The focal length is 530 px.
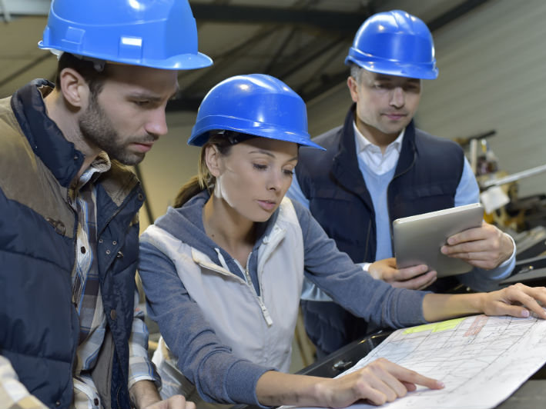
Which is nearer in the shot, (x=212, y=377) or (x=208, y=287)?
(x=212, y=377)

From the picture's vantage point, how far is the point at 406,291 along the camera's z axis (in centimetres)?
152

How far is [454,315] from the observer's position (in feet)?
4.61

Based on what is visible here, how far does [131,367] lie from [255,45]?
23.3ft

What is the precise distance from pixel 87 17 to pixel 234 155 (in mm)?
551

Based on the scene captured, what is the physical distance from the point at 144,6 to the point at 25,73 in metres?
5.67

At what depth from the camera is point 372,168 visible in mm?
2147

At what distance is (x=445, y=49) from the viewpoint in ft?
23.9

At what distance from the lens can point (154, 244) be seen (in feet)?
4.70

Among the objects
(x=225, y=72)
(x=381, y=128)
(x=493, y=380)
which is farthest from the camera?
(x=225, y=72)

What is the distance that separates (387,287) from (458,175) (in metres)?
0.77

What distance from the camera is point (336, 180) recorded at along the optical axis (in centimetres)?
209

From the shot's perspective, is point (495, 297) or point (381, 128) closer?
point (495, 297)

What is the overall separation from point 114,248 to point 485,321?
92 cm

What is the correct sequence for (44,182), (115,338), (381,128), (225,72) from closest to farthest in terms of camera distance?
(44,182) < (115,338) < (381,128) < (225,72)

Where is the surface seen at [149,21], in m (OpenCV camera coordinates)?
(-0.27, -0.39, 1.13)

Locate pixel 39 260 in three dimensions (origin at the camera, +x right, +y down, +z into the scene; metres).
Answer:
(-0.45, 0.11, 1.02)

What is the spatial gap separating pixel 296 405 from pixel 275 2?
252 inches

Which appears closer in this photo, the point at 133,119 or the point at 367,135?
the point at 133,119

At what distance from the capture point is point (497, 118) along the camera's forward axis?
6.62m

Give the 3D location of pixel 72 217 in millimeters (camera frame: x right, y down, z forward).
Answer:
(-446, 28, 1168)

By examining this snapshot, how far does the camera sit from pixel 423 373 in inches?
41.4

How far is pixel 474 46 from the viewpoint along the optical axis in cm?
688
